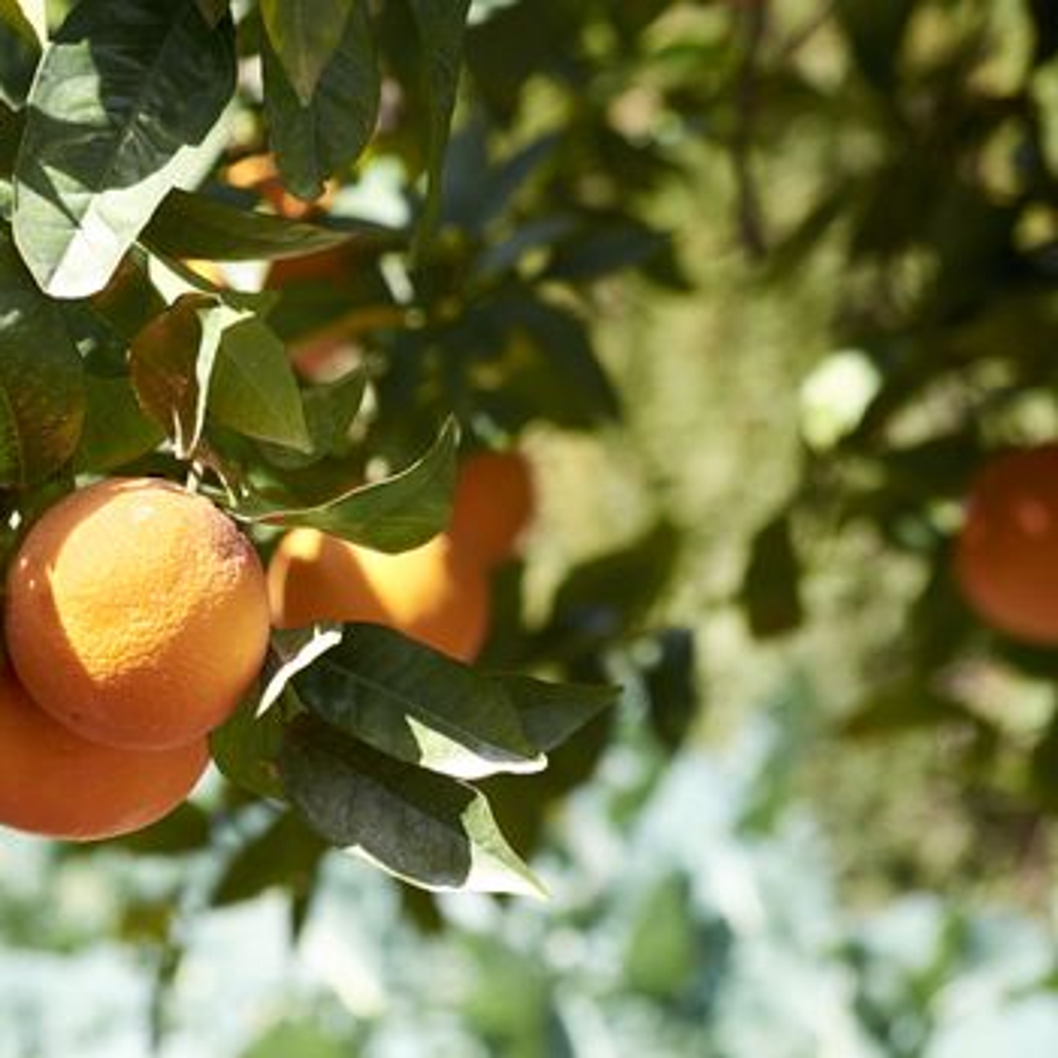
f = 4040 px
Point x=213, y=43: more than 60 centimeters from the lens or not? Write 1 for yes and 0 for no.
1
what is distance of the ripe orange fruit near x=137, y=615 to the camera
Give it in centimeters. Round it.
111 centimeters
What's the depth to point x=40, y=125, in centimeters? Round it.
111 centimeters
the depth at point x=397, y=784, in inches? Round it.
45 inches
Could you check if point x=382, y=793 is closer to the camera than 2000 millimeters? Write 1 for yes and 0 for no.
1
